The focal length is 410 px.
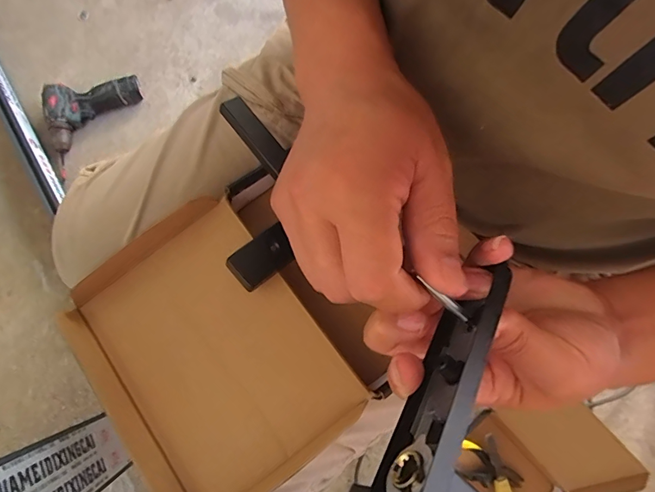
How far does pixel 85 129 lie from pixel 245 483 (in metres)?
0.87

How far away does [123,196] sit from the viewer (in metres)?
0.32

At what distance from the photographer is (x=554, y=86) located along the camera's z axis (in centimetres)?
24.7

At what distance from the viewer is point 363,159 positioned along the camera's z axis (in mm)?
192

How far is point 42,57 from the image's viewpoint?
3.021 ft

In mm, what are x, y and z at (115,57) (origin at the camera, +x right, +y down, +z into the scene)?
(-494, -438, 914)

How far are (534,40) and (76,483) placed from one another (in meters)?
0.53

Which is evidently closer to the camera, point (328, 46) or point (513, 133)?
point (328, 46)

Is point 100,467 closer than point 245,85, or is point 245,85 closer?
point 245,85

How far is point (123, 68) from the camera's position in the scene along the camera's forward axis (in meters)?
0.91

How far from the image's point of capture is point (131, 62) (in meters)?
0.91

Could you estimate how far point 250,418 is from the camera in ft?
0.96

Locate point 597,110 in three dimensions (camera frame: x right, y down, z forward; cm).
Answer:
(14.6, -7.4, 23.7)

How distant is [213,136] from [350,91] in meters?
0.17

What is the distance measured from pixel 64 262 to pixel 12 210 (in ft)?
2.22

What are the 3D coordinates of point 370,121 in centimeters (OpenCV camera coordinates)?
(2.0, -6.1, 20.3)

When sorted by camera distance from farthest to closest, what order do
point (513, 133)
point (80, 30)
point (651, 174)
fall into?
1. point (80, 30)
2. point (513, 133)
3. point (651, 174)

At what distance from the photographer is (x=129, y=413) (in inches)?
11.22

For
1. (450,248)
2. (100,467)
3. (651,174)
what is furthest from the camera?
(100,467)

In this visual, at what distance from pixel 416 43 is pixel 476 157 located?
90mm

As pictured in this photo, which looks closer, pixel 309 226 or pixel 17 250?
pixel 309 226

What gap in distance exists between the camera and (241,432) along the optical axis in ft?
0.94

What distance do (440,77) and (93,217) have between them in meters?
0.29
